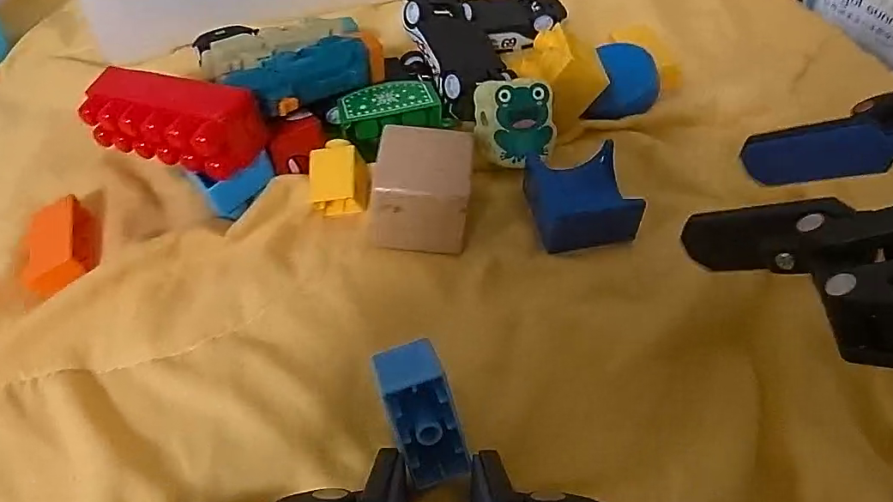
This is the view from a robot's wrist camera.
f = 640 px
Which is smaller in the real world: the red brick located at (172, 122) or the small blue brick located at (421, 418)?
The small blue brick
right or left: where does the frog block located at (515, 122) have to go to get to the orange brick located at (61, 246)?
Left
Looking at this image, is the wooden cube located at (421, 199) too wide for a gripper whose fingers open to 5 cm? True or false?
False
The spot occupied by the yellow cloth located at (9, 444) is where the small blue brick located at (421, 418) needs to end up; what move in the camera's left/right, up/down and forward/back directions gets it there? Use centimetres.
Left by 12.1 cm; down by 1.4 cm; forward by 1.2 cm
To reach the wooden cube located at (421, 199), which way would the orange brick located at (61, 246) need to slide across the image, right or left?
Right
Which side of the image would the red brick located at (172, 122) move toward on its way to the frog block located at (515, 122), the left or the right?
Right
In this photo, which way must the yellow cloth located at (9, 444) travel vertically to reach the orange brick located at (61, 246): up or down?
Up
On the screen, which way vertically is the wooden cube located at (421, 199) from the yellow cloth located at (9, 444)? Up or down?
Up
